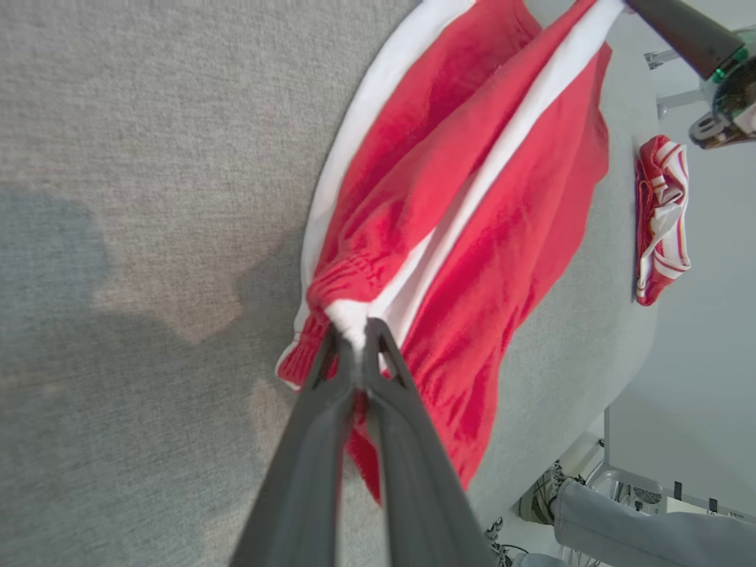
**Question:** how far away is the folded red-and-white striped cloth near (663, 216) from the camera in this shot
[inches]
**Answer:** It's 17.2 inches away.

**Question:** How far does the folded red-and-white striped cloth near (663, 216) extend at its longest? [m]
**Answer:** Around 0.183 meters, longest side.

